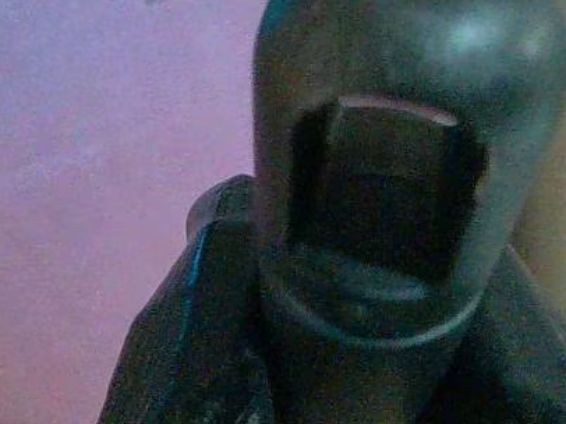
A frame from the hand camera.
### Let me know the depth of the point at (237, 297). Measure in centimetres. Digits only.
6.5

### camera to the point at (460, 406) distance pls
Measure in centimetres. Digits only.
6.5

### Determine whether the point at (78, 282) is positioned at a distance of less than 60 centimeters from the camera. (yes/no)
Yes

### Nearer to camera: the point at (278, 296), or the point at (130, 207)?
point at (278, 296)

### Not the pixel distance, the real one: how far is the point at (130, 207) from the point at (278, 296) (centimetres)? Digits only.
35.6

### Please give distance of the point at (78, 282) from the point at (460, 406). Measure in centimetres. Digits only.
40.2

